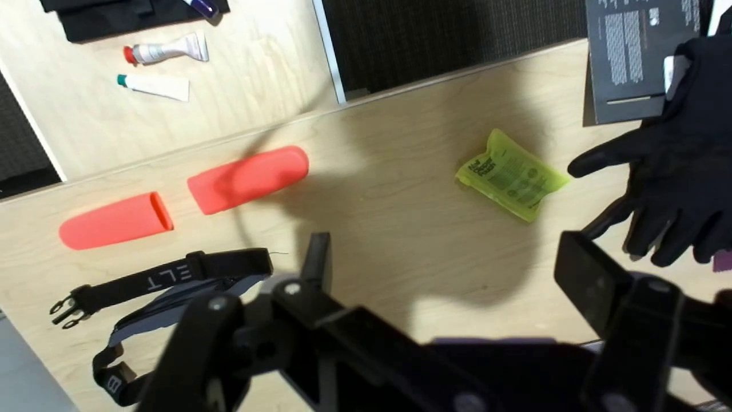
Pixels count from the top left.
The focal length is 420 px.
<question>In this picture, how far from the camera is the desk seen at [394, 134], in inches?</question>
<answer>16.0 inches.</answer>
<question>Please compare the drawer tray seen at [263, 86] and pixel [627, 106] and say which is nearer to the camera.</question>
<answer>Pixel [627, 106].</answer>
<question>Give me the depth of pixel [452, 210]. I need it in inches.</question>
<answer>17.4 inches.</answer>
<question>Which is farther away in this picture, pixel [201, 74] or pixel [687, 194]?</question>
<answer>Pixel [201, 74].</answer>
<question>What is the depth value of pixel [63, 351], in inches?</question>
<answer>19.5 inches.</answer>
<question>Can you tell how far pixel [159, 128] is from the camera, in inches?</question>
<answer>18.6 inches.</answer>
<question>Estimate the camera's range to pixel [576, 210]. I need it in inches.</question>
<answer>17.5 inches.</answer>
